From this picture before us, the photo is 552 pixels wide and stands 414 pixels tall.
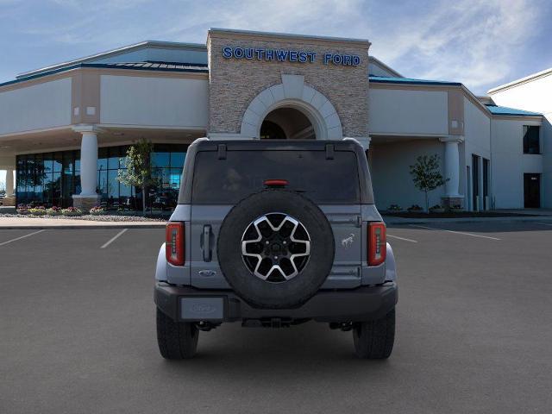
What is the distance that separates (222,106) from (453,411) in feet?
78.8

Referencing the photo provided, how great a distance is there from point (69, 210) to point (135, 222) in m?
7.56

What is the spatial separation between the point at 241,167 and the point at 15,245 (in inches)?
473

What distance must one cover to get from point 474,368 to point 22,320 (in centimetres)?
491

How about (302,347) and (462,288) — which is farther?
(462,288)

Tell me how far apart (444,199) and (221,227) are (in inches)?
1141

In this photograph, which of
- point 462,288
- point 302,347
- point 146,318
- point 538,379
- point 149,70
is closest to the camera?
point 538,379

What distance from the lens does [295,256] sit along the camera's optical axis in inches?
141

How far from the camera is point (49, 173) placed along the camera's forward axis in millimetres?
38094

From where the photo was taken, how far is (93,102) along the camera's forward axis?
26.7 m

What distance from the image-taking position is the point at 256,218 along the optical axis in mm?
3604

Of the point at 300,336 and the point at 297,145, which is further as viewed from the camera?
the point at 300,336

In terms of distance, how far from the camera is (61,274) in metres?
8.84

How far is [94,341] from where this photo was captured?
485 centimetres

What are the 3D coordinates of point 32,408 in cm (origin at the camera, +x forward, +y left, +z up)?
(332, 167, -138)

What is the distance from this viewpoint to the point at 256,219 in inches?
142

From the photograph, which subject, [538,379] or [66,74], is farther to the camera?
[66,74]

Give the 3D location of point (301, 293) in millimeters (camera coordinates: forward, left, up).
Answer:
(3568, -187, -638)

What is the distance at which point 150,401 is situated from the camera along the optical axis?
3436 mm

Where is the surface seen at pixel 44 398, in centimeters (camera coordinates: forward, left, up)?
(350, 167, -138)

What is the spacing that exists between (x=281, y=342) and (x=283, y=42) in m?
23.7

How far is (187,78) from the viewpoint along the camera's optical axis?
2725 cm

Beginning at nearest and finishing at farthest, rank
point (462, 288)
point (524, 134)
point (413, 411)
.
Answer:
point (413, 411), point (462, 288), point (524, 134)
